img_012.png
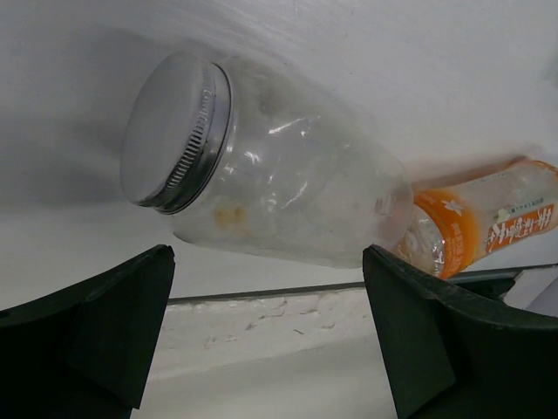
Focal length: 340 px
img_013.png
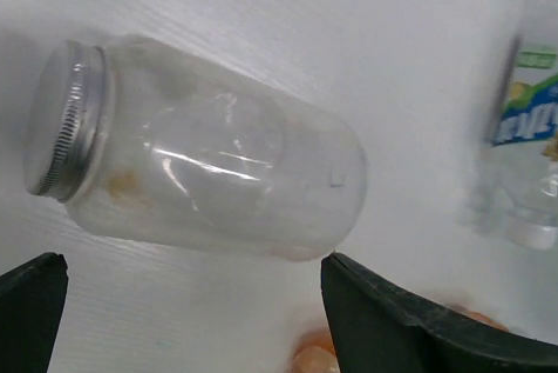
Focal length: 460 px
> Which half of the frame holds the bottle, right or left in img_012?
Right.
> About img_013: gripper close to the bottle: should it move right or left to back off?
Left.
